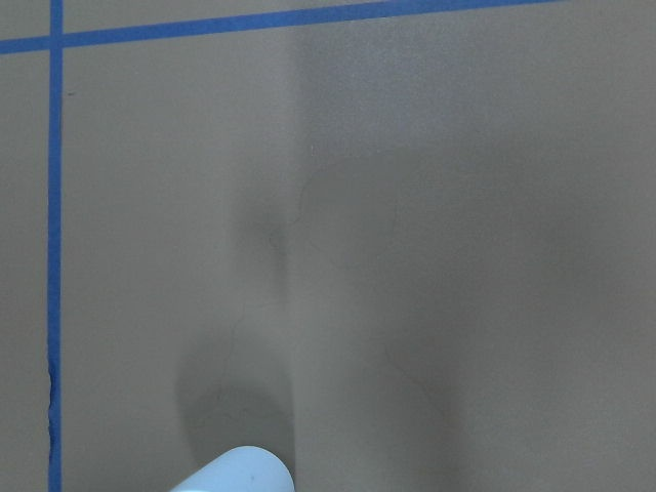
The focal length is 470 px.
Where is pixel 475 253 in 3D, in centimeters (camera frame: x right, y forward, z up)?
(9.0, 29.0, -0.6)

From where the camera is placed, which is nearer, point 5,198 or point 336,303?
point 336,303

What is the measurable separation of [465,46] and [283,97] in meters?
0.119

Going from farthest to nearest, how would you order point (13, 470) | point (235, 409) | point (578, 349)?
point (13, 470) → point (235, 409) → point (578, 349)

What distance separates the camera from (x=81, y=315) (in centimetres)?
32.6

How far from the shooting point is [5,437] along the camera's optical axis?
33.2cm

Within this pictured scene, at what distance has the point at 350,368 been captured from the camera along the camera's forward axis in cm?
29.9

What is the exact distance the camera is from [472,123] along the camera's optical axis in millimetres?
292

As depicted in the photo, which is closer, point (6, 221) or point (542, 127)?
point (542, 127)

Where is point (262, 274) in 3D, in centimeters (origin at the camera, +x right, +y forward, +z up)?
(-4.3, 30.8, -1.9)

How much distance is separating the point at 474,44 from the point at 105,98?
0.248m

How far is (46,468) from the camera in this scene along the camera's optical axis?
32.7cm

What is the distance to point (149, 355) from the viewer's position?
0.318 m

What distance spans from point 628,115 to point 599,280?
100mm

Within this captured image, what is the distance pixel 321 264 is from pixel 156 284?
0.113 metres

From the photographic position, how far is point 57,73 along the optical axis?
0.332 m

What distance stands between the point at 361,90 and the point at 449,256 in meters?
0.119

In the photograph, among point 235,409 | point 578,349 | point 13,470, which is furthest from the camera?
point 13,470

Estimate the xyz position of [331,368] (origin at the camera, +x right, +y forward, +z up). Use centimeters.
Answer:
(0.2, 30.1, -7.9)

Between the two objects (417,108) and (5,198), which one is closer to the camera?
(417,108)

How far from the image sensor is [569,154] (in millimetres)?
284

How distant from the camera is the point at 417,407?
11.52 inches

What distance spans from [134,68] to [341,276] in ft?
0.660
